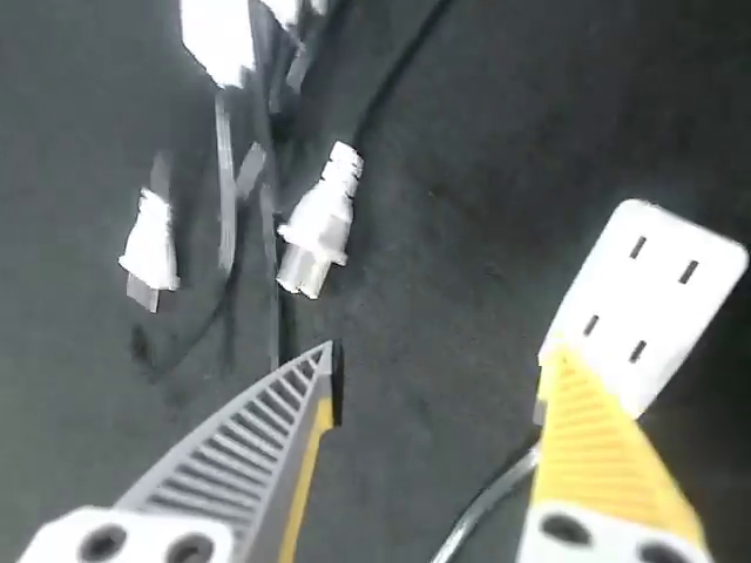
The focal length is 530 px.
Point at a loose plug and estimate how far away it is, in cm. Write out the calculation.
Pixel: (317, 235)
Edge pixels: (303, 295), (326, 162)
Size in pixels = sqrt((326 - 303)^2 + (295 - 162)^2) = 135 px
Actual size ≈ 5.9 cm
Depth = focal length * actual size / size in pixels = 530 * 5.9 / 135 = 23.2 cm
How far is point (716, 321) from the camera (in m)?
0.151
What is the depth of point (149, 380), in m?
0.325
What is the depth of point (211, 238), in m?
0.284
